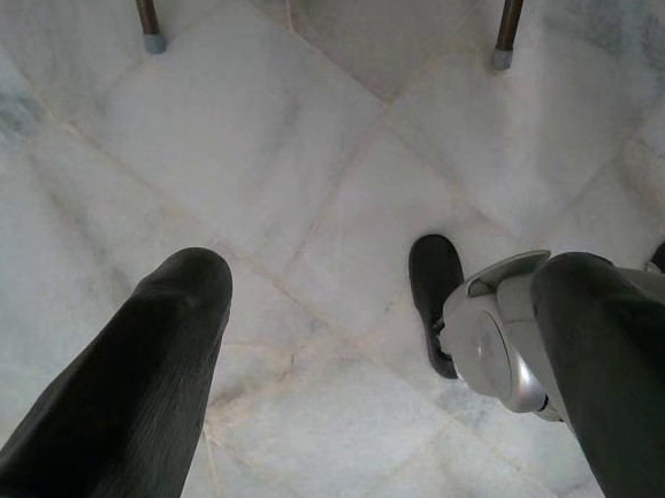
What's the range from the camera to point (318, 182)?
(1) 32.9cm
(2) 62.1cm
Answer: 2
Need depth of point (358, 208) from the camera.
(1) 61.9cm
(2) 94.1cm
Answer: 1
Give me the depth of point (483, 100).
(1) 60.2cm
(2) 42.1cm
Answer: 1
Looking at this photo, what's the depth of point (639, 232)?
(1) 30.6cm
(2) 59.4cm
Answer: 2
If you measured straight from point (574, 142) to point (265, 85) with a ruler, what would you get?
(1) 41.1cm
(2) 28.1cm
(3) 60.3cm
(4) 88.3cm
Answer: 1
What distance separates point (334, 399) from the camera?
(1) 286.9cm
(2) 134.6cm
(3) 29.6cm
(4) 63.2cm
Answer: 4
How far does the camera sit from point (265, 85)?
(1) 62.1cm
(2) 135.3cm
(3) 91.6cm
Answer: 1
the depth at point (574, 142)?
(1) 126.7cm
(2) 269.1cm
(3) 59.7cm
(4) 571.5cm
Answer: 3
